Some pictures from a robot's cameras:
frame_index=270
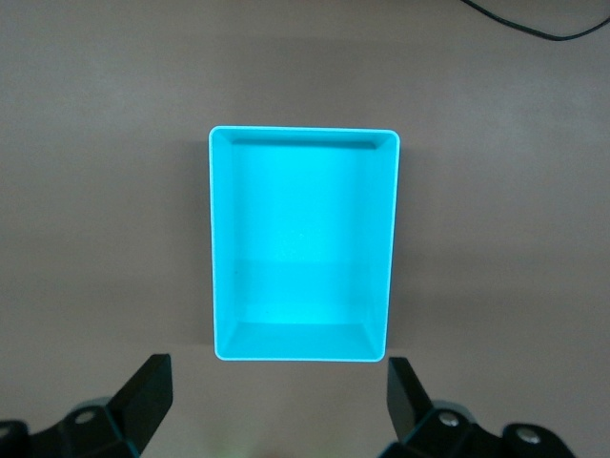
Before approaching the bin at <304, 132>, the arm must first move 1.0 cm right and 15.0 cm up.
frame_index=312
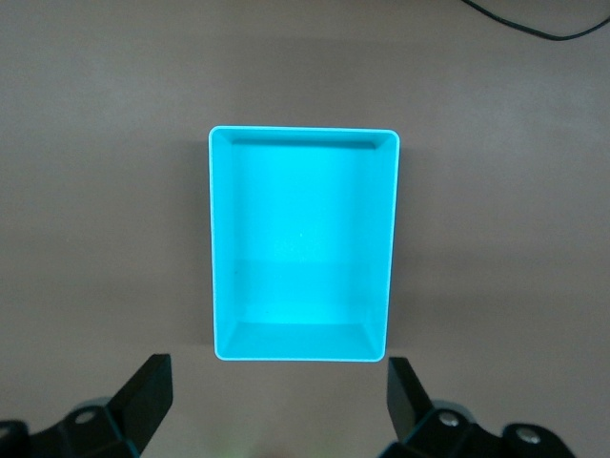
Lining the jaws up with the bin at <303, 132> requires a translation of 0.9 cm right and 15.0 cm up.
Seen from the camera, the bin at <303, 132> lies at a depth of 48.4 cm.
